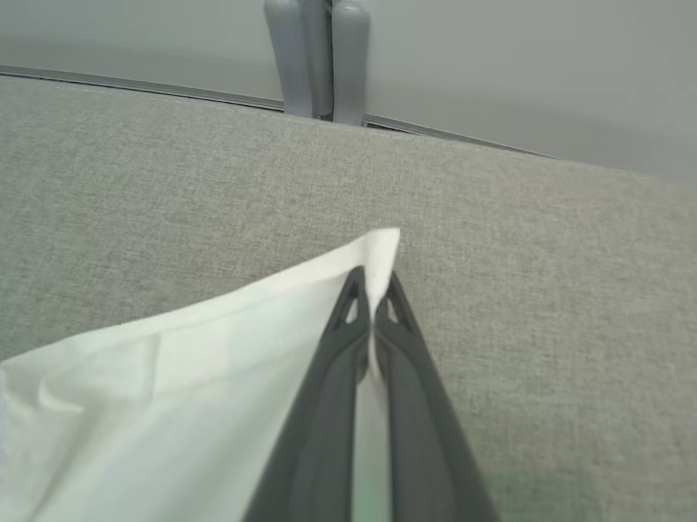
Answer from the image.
Which of the spot at <605, 100> or the spot at <256, 240> is the shorter distance from the camera?
the spot at <256, 240>
Compare the depth of the spot at <167, 457> and the spot at <329, 36>. Which is farther?
the spot at <329, 36>
Guess how far the spot at <172, 387> is from the lens. In inches, please.
4.6 in
